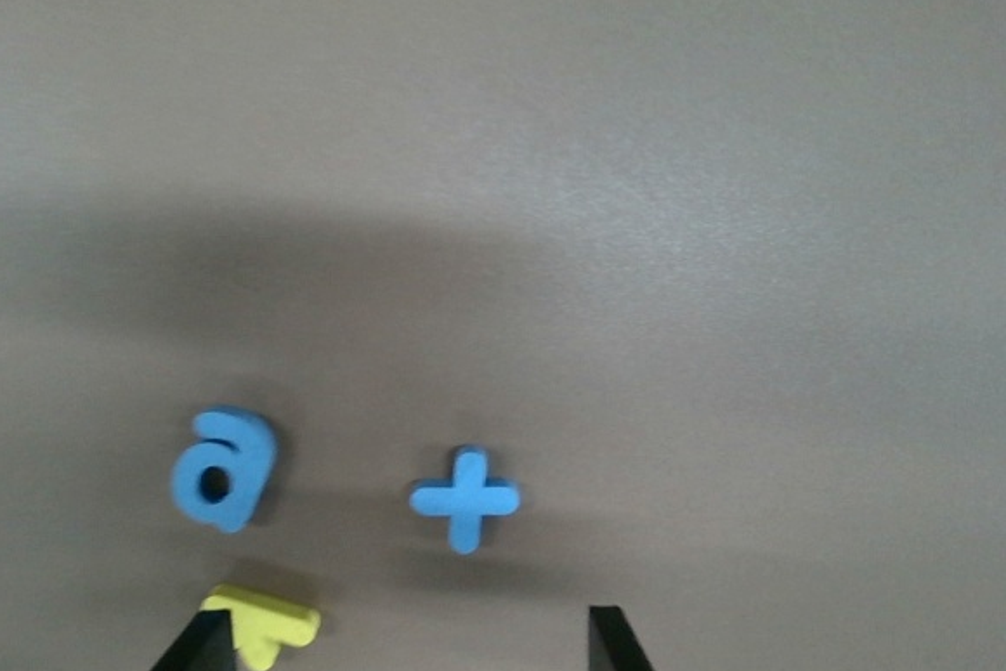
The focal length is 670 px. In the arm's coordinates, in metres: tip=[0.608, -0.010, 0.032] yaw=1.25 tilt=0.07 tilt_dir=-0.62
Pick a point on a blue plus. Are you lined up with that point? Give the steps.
Blue plus: at (463, 498)
Spot straight below the gripper: (419, 564)
Gap right in the picture ≈ 0.014 m
Gap up in the picture ≈ 0.022 m
Picture right, in the arm's axes = (cos(yaw), sin(yaw)) = (cos(1.25), sin(1.25)) = (0.315, 0.949)
Picture up, in the arm's axes = (-sin(yaw), cos(yaw)) = (-0.949, 0.315)
Move = gap right × picture right + gap up × picture up = 0.014 × (0.315, 0.949) + 0.022 × (-0.949, 0.315) = (-0.016, 0.020) m
Target = tip + move = (0.608, -0.010) + (-0.016, 0.020) = (0.592, 0.010) m
Distance to move = √((-0.016)² + 0.020²) = 0.026 m
Lined up (within 0.02 m)? 0.026 ≥ 0.02, so no
